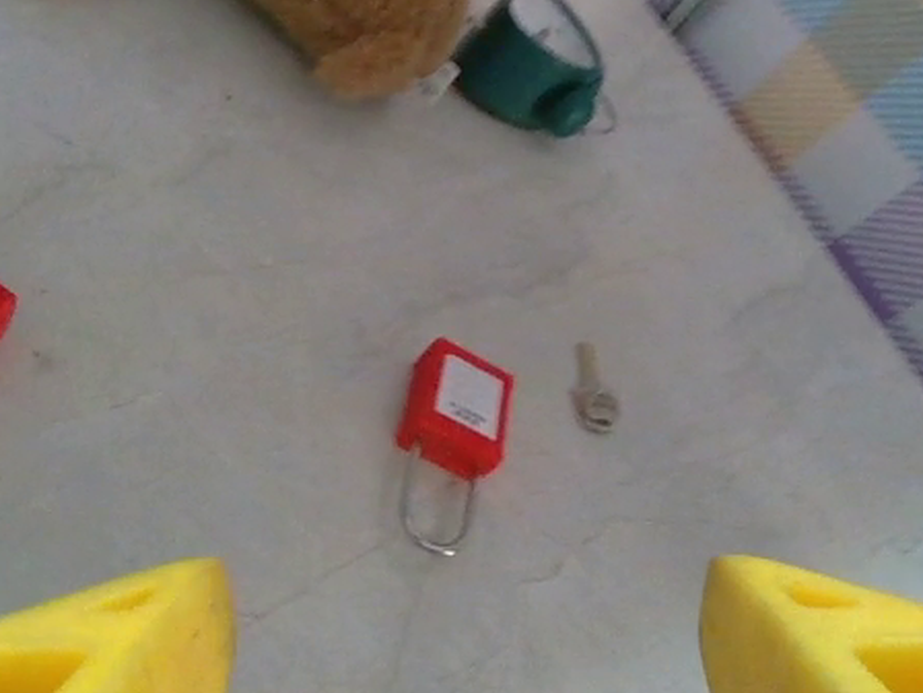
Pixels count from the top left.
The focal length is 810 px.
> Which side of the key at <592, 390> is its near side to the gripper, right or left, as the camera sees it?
left
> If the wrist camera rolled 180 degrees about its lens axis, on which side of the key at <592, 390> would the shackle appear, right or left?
right
